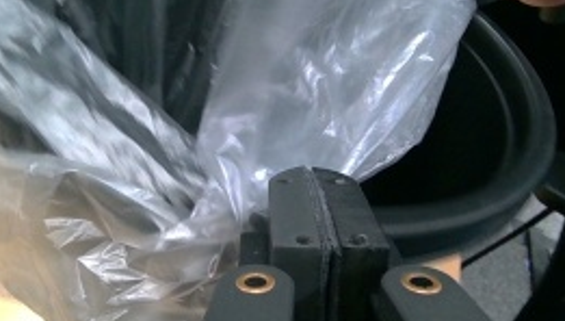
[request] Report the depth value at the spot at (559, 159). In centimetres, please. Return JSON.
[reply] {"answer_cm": 49.2}
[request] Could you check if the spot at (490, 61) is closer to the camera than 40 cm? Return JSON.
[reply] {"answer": true}
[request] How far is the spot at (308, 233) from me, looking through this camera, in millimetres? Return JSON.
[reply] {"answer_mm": 84}
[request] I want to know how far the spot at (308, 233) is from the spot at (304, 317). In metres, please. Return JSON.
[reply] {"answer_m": 0.015}
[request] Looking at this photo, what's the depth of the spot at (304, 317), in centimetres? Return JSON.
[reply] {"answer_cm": 8.1}
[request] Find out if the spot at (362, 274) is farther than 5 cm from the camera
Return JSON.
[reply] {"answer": true}
